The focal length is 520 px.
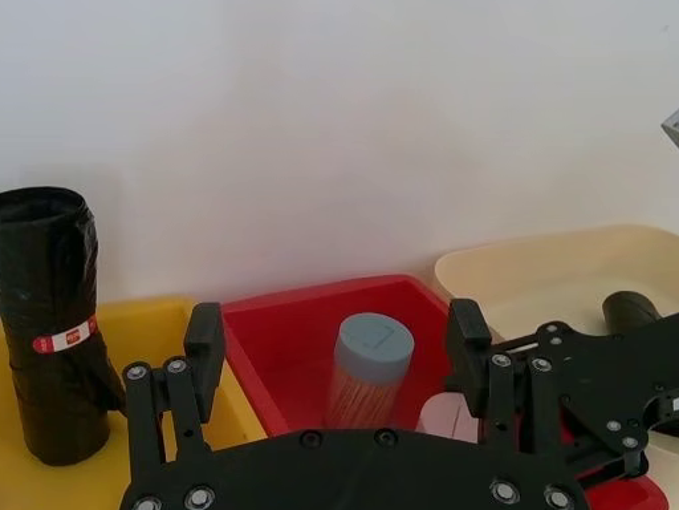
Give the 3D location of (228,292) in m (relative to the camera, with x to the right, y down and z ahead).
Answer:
(-0.086, 0.029, 0.400)

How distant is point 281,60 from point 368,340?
0.19 meters

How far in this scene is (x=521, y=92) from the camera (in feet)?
1.48

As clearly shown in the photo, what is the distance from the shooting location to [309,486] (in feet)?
0.38

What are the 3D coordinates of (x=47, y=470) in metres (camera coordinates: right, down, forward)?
(-0.189, 0.139, 0.322)

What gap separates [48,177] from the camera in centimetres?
28.5

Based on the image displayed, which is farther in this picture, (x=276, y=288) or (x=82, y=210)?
(x=276, y=288)

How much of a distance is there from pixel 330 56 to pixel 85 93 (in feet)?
0.50

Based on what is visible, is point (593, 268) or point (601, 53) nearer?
point (601, 53)

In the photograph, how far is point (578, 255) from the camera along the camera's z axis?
62.9cm

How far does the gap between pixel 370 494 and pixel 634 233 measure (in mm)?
668

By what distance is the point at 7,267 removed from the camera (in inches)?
9.85

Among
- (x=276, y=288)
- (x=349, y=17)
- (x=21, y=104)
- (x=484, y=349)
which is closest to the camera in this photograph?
(x=484, y=349)

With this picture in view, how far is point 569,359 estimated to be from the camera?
27.3cm

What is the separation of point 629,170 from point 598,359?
15.20 inches

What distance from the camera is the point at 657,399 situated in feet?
0.80

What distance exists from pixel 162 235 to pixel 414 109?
0.21m

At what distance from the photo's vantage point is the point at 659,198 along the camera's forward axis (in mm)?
633

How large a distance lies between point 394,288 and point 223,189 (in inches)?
7.54

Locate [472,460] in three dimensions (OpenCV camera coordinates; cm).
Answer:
(3.1, 4.8, 12.1)

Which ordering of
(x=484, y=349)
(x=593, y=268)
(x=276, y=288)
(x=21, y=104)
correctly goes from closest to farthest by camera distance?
(x=484, y=349)
(x=21, y=104)
(x=276, y=288)
(x=593, y=268)

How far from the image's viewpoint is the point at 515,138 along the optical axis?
47.3 centimetres

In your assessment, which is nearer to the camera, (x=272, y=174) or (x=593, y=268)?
(x=272, y=174)
